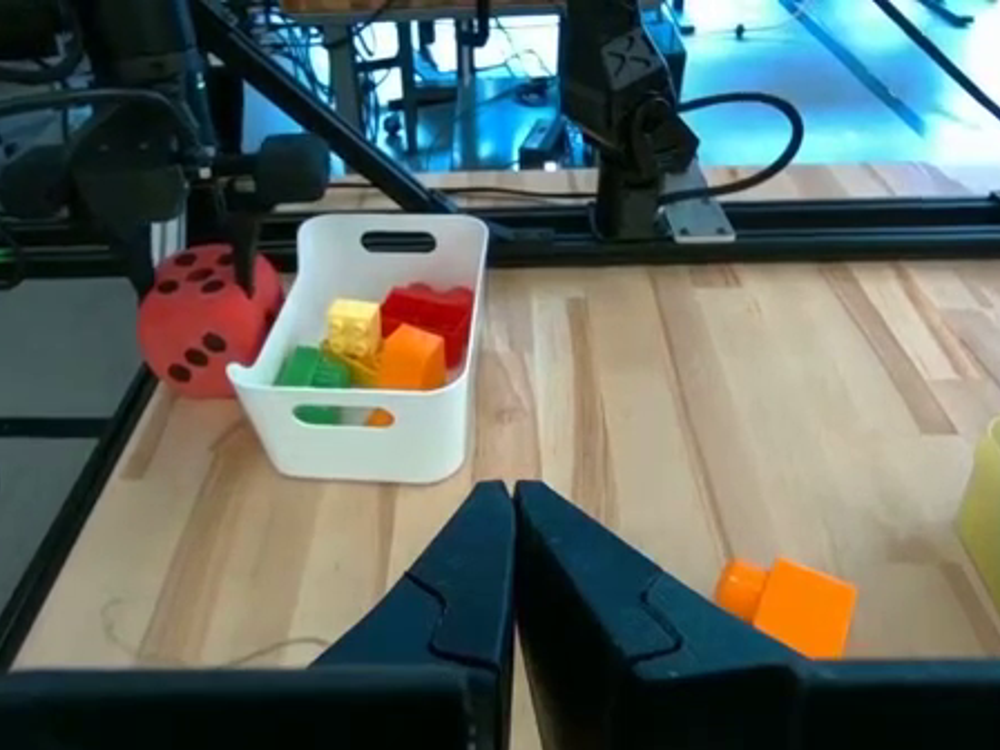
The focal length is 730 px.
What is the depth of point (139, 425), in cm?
49.5
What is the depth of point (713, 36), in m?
3.67
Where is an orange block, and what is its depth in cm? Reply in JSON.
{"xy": [793, 601], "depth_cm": 33.5}
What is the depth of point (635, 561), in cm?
7.8
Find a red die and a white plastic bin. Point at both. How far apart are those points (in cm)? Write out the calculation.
Red die: at (206, 324), depth ≈ 47.1 cm
White plastic bin: at (409, 449), depth ≈ 41.8 cm
Difference in the image plane ≈ 15.5 cm
Depth difference = 47.1 - 41.8 = 5.3 cm
Straight-line distance = sqrt(difference in the image plane^2 + depth difference^2) = sqrt(15.5^2 + 5.3^2) = 16.4 cm
